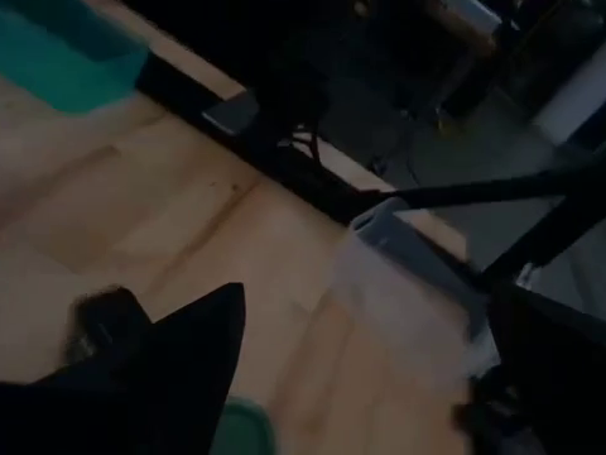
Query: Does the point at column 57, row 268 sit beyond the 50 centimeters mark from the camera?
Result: No
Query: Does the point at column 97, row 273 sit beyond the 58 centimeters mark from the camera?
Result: No
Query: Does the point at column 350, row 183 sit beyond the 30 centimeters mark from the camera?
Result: Yes
